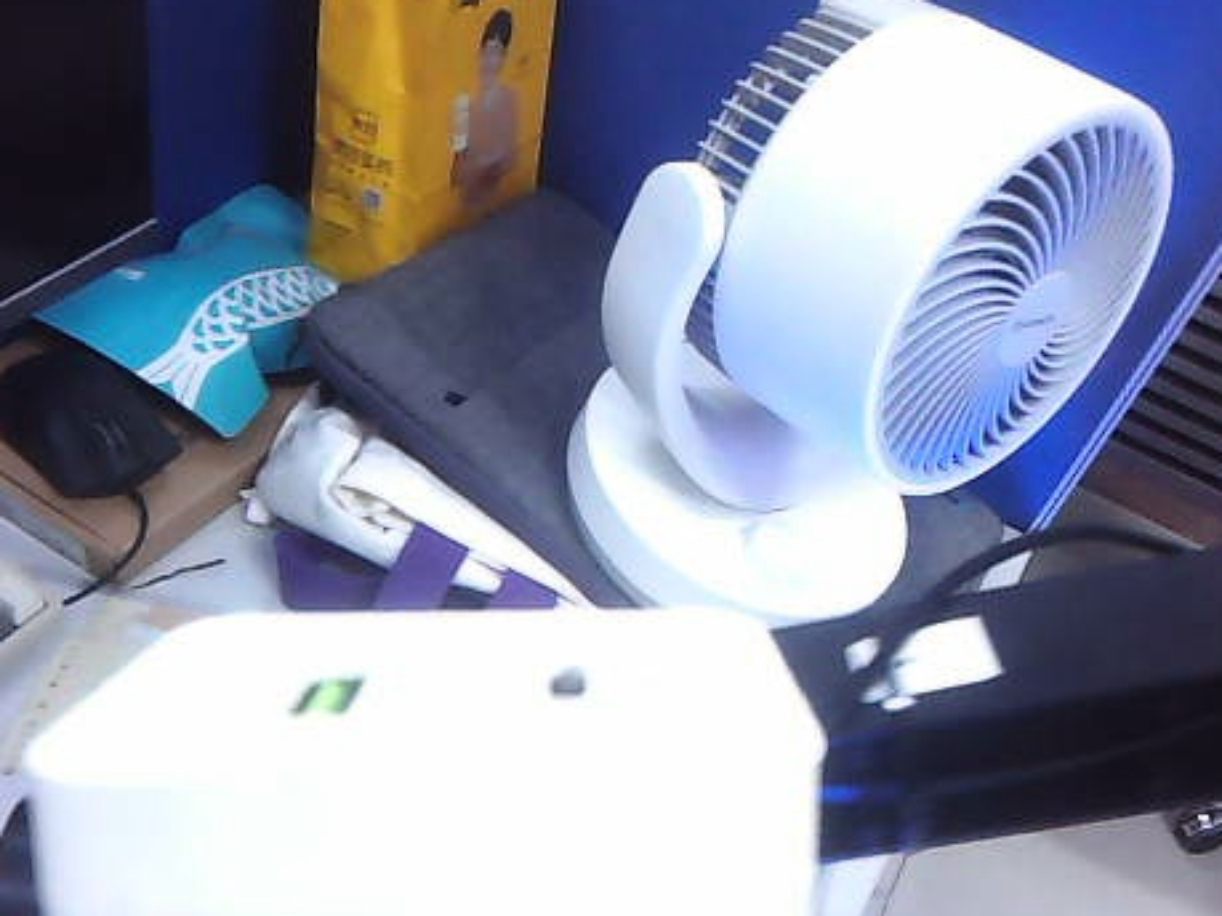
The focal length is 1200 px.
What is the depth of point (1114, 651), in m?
0.261
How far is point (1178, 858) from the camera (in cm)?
174.0
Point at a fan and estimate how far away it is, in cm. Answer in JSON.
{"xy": [898, 256], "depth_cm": 47.6}
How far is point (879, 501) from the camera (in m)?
0.725
